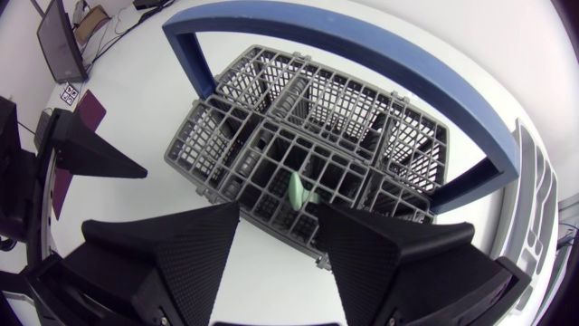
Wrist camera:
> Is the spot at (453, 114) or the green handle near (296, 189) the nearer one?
Looking at the spot at (453, 114) and the green handle near (296, 189), what sits nearer the lens is the spot at (453, 114).
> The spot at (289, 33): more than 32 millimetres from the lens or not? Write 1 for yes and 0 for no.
1
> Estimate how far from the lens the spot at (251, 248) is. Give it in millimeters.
From the viewpoint of this photo, the spot at (251, 248) is 235 millimetres away.
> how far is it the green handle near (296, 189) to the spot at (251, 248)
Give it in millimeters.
The straight-line distance between the green handle near (296, 189) and the spot at (251, 248) is 164 millimetres.
